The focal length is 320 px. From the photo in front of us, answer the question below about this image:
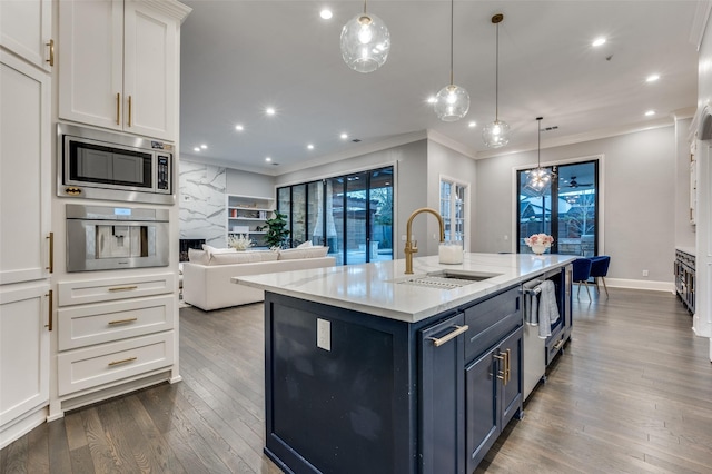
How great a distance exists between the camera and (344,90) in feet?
14.9

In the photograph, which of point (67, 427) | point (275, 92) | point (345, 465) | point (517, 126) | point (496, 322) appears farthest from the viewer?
point (517, 126)

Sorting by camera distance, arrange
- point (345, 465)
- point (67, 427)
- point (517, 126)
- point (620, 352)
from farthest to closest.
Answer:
point (517, 126)
point (620, 352)
point (67, 427)
point (345, 465)

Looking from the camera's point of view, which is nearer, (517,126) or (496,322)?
(496,322)

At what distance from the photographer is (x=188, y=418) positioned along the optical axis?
1.99 meters

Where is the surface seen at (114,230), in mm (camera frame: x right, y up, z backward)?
(-1702, 43, -2258)

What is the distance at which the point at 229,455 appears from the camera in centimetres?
167

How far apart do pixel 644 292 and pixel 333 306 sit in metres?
6.88

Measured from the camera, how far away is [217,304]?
4512 millimetres

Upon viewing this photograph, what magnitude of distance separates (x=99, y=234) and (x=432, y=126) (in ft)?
17.8

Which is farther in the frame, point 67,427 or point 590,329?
point 590,329

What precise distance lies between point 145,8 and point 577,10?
3.62 meters

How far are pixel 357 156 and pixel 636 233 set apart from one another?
5.77m

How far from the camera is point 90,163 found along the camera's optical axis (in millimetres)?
2123

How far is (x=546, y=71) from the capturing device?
13.1 feet

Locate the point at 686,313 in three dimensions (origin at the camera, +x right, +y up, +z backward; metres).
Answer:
(4.39, -1.01, -4.25)

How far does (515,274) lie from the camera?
1.89 metres

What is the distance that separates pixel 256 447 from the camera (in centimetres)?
172

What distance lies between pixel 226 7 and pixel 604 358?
4632 mm

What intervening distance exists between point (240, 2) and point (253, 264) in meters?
3.26

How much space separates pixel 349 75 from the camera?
4.09m

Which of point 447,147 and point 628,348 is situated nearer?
point 628,348

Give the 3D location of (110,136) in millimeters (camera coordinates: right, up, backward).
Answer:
(-1685, 692, -2205)
